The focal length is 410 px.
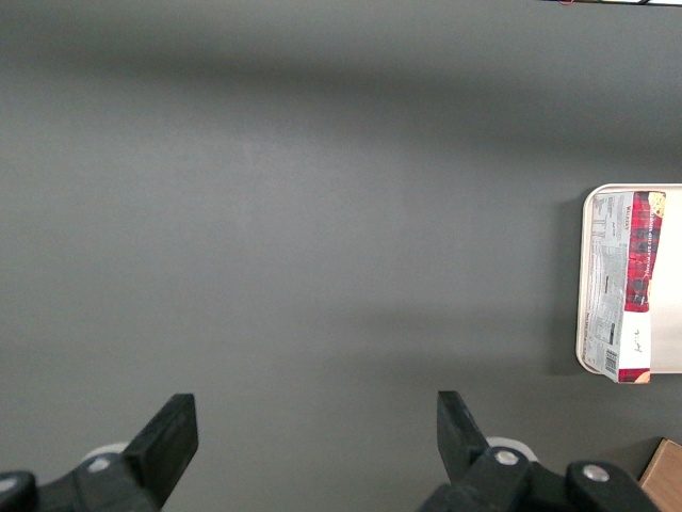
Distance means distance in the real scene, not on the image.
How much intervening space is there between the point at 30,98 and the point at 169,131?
7.18 inches

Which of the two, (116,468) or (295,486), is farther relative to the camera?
(295,486)

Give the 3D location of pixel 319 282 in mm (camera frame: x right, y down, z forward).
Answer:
(-34, 28, 574)

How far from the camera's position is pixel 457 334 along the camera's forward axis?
0.59 meters

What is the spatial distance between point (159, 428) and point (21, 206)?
1.945 ft

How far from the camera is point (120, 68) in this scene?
53.6 centimetres

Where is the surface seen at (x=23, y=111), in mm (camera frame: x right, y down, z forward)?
(-419, -196, 539)

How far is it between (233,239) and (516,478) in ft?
1.70

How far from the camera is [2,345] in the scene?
0.51 meters

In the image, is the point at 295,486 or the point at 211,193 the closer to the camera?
the point at 211,193

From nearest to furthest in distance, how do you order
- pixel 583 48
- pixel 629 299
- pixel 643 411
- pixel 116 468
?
pixel 116 468 < pixel 629 299 < pixel 583 48 < pixel 643 411

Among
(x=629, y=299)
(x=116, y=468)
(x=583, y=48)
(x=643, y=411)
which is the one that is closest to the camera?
(x=116, y=468)

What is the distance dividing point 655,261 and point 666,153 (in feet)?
0.57

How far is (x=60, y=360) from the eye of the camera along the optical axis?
1.900 feet

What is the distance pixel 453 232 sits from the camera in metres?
0.57

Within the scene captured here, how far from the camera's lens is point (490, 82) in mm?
548

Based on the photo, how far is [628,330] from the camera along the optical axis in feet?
1.65

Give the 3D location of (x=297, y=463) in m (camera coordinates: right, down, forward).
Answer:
(-0.068, 0.298, 0.607)

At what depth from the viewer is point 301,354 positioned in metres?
0.58

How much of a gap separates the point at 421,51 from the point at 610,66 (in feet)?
0.83

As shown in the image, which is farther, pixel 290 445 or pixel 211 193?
pixel 290 445

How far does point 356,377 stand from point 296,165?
0.31 meters

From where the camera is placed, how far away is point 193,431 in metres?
0.14
